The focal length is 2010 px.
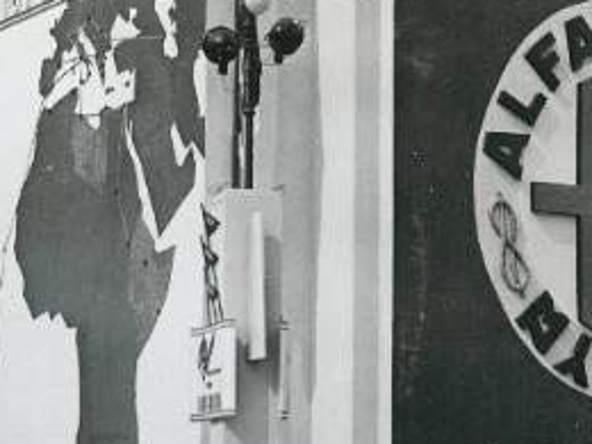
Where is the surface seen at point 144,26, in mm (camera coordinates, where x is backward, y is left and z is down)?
(-30963, 2312, -2995)

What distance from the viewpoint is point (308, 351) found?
97.2 ft

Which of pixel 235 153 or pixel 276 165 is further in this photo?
pixel 276 165

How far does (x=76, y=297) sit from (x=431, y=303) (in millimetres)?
6303

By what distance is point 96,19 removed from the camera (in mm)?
32316

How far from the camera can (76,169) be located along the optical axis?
107 ft

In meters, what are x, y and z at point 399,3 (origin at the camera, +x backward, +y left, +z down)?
(-29.60, -1.52, -3.21)

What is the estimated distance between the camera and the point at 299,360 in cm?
2962

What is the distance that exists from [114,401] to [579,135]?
824 centimetres

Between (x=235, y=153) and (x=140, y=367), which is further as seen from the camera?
(x=140, y=367)

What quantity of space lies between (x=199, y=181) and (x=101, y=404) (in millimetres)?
4305

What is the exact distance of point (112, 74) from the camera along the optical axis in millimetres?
31701

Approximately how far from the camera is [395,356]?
28968mm

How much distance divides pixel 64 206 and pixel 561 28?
28.1 feet

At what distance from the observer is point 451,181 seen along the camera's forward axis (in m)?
29.7

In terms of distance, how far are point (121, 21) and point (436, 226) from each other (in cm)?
609

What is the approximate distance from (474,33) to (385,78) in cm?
168

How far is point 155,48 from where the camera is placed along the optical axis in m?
30.7

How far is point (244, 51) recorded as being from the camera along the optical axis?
68.6ft

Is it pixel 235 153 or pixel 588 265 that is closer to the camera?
pixel 235 153

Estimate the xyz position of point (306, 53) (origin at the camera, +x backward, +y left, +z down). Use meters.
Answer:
(-30.23, -0.15, -2.52)
